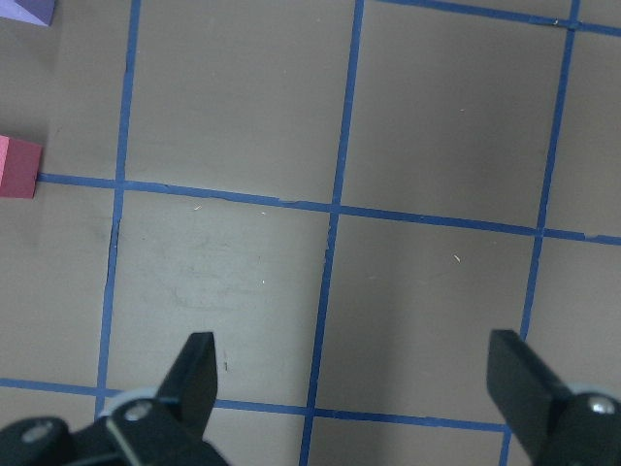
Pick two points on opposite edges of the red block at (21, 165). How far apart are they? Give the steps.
Actual span ≈ 5.9 cm
Endpoints: (21, 141), (21, 197)
Span in the image = 197 - 141 = 56 px
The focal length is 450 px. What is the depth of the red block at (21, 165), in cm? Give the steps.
Distance from the camera = focal length * actual span / span in the image = 450 * 5.9 / 56 = 47.4 cm
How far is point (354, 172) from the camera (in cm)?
51.1
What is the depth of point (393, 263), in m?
0.521
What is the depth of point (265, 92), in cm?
50.0
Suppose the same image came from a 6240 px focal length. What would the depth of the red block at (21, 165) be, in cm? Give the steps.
Distance from the camera = focal length * actual span / span in the image = 6240 * 5.9 / 56 = 657.4 cm
